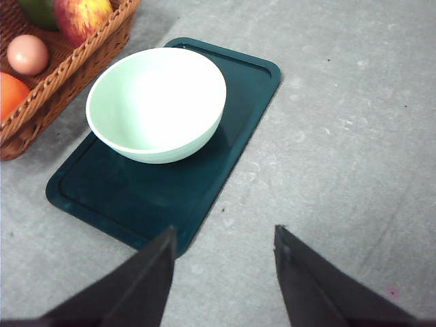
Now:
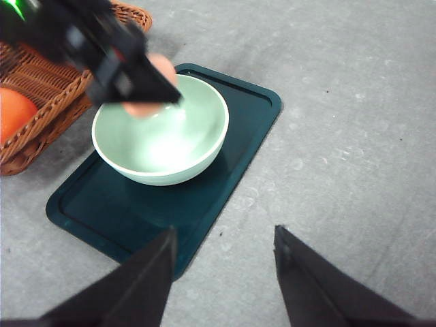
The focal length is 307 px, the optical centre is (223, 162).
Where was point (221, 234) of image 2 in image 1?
[223, 210]
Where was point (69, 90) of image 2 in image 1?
[61, 69]
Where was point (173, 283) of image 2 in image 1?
[177, 260]
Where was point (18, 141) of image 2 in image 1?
[11, 124]
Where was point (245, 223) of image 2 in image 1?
[247, 198]
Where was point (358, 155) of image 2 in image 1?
[362, 124]
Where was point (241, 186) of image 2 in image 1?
[242, 161]
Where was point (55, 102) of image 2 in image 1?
[47, 82]
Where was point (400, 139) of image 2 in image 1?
[405, 105]
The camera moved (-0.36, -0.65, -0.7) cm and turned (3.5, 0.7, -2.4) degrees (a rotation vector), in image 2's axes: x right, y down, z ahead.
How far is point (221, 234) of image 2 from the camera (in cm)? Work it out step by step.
Match in image 1: (223, 210)
Lens distortion: small
Corrected for the turn = (223, 210) rotated by (-3.5, -0.7, 2.4) degrees = (217, 229)
Disparity in y = 229 - 234 = -5 px, too small to triangulate
Estimated depth ≈ 30.4 cm
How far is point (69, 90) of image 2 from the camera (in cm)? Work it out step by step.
Match in image 1: (61, 69)
Lens distortion: small
Corrected for the turn = (61, 69) rotated by (-3.5, -0.7, 2.4) degrees = (63, 82)
Disparity in y = 82 - 90 = -8 px, too small to triangulate
Estimated depth ≈ 33.9 cm
